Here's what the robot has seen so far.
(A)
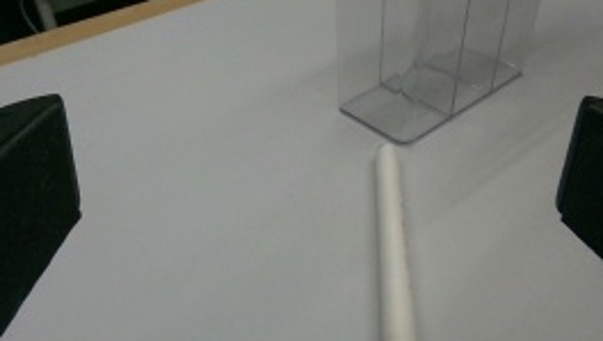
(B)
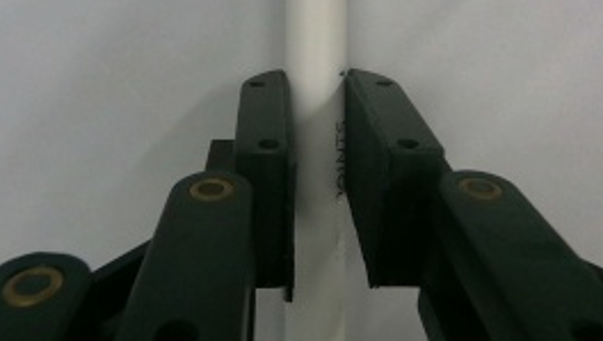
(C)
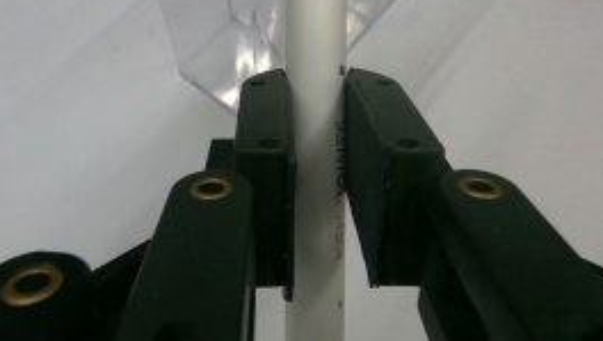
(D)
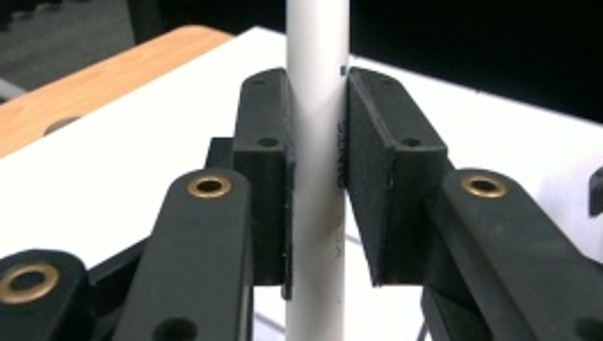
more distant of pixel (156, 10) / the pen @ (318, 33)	pixel (156, 10)
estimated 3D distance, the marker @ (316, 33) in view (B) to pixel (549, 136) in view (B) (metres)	0.059
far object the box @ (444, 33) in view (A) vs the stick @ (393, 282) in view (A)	box
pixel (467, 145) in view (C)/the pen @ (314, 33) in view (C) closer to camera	pen @ (314, 33) in view (C)
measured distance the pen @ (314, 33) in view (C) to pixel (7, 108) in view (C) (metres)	0.199
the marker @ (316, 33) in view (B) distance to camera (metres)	0.089
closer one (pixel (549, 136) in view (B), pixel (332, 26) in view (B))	pixel (332, 26) in view (B)
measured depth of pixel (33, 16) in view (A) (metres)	1.646
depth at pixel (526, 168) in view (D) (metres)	0.379
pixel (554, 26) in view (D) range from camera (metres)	0.569
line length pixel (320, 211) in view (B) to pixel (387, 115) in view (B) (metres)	0.022
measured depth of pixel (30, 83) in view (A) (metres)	0.384
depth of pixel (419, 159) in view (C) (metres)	0.076
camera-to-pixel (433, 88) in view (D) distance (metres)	0.472
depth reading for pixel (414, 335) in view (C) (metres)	0.200
